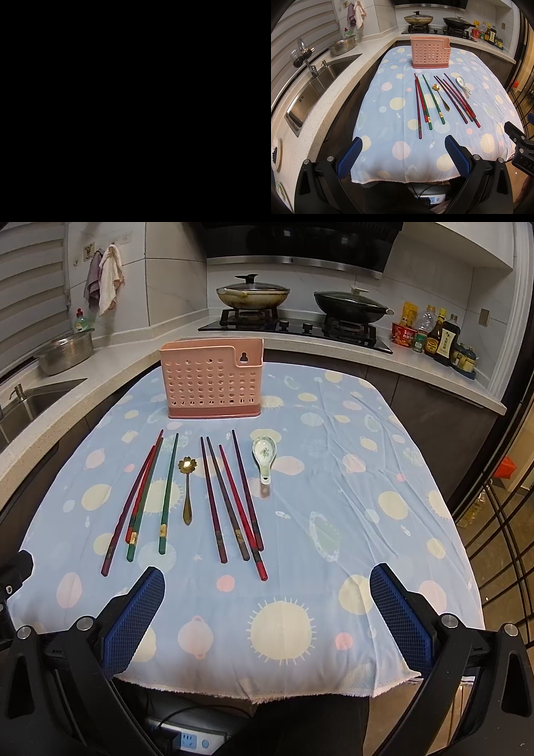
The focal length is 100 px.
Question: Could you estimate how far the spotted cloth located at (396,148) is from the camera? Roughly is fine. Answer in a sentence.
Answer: It's about 239mm away.

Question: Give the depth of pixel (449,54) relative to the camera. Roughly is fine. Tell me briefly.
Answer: Around 390mm.

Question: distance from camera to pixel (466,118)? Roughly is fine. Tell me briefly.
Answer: 265mm.

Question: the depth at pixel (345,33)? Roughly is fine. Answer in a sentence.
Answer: I'd say 687mm.

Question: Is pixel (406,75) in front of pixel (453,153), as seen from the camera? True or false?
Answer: false

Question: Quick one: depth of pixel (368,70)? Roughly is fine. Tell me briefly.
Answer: Looks like 475mm.

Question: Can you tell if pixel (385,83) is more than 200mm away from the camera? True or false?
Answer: true

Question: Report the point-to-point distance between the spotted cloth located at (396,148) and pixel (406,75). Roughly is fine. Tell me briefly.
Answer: Around 301mm.

